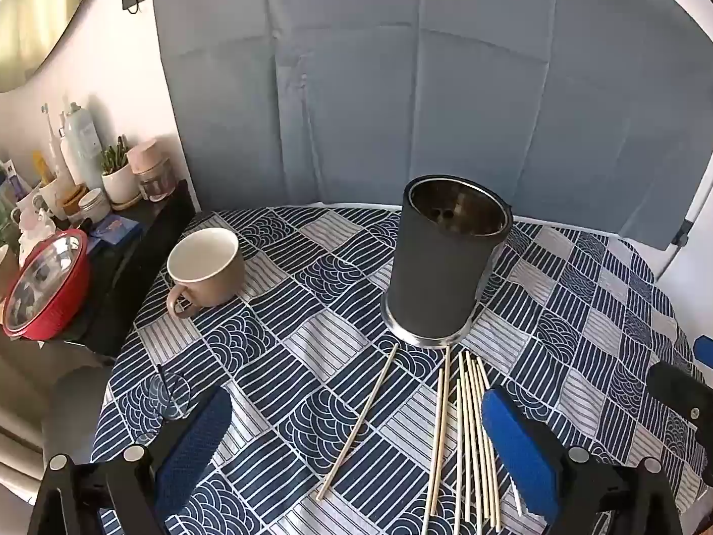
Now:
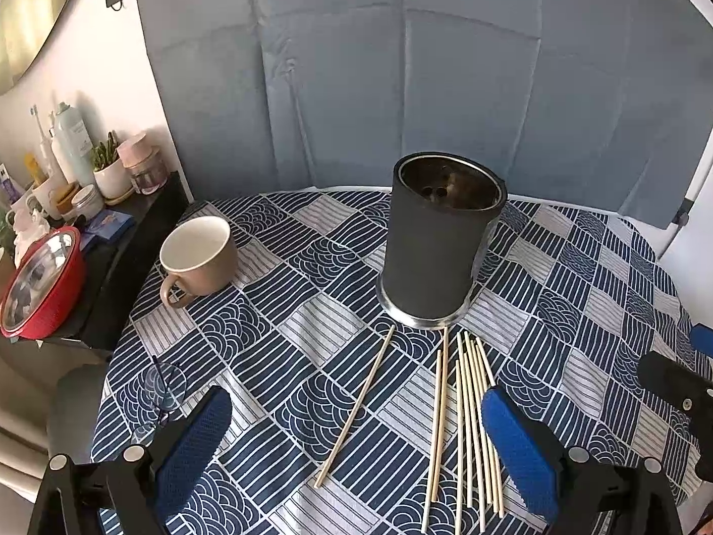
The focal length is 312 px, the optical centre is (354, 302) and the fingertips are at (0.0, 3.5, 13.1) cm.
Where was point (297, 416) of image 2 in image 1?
[301, 430]
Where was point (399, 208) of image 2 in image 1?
[407, 229]
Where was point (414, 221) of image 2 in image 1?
[422, 243]
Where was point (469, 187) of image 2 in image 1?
[475, 210]
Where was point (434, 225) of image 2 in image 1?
[441, 248]
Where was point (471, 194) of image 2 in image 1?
[478, 218]
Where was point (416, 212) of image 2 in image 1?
[423, 235]
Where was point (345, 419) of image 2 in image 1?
[348, 434]
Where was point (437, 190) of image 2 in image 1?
[445, 211]
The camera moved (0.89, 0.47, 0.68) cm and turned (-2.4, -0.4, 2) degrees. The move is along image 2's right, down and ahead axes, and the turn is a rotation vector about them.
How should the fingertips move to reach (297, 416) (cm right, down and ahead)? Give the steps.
Same point in image 1: (301, 430)
Lens distortion: small
Corrected for the turn = (301, 430) rotated by (2.4, 0.4, -2) degrees = (308, 417)
Parallax in x = 308 - 297 = 11 px
Pixels from centre = 308 - 354 = -46 px
Depth = (focal length * move right - pixels from centre * move ahead) / parallax = (312 * 0.89 - (-46) * 0.68) / 11 = (277.68 - (-31.28)) / 11 = 308.96 / 11 = 28.1 cm
Right of the camera: about -5.4 cm
Down from the camera: about 11.0 cm
From the fingertips = (right, down, depth) - fingertips = (-5.4, 11.0, 28.1) - (0.0, 3.5, 13.1) = (-5.4, 7.5, 15.0) cm
Between the fingers? no
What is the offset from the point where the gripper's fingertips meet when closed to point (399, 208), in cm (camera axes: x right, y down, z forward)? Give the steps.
Same point in image 1: (407, 229)
Lens distortion: small
Corrected for the turn = (407, 229) rotated by (2.4, 0.4, -2) degrees = (407, 213)
Parallax in x = 407 - 399 = 8 px, too small to triangulate
Depth: about 26.6 cm
Right of the camera: about 4.0 cm
Down from the camera: about -8.3 cm
From the fingertips = (right, down, depth) - fingertips = (4.0, -8.3, 26.6) - (0.0, 3.5, 13.1) = (4.0, -11.8, 13.5) cm
Between the fingers? no
